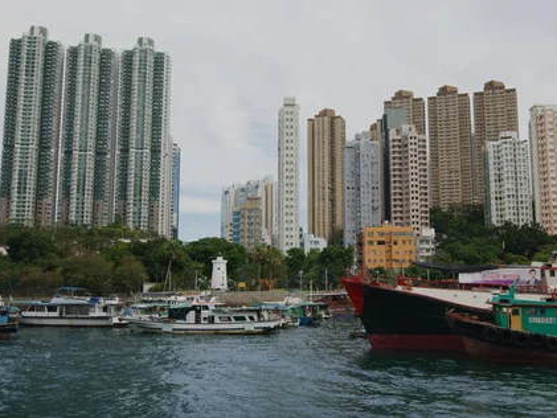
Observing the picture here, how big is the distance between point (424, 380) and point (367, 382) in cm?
243

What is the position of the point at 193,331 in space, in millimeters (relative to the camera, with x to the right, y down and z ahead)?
(-6630, 9658, 44862)

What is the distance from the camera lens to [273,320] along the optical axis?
45.8 metres

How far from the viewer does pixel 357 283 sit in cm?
3180

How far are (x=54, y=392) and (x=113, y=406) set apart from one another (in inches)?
156

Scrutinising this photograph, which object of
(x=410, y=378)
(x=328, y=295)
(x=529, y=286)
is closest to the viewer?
(x=410, y=378)

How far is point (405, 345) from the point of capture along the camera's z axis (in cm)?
3120

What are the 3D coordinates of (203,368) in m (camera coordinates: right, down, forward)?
(-3.71, 7.91, 28.17)

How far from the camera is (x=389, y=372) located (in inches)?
997

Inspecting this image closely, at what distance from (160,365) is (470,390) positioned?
51.5ft

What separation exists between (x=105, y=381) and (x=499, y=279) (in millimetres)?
22682

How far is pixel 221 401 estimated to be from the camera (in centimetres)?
2081

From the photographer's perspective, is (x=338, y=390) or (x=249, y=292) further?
(x=249, y=292)

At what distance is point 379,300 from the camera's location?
102ft

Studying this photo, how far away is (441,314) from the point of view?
29678 mm

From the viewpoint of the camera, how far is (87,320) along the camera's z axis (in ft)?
174

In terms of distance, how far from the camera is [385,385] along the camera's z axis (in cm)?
2251

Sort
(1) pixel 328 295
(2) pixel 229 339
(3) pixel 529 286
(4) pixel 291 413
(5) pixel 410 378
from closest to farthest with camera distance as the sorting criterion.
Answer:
(4) pixel 291 413 < (5) pixel 410 378 < (3) pixel 529 286 < (2) pixel 229 339 < (1) pixel 328 295

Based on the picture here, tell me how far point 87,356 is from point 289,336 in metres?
15.8

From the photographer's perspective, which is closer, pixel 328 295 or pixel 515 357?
pixel 515 357

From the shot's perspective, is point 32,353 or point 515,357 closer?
point 515,357

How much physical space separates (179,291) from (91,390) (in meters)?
50.8

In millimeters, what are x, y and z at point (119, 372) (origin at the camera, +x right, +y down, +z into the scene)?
(-7507, 7769, 27272)
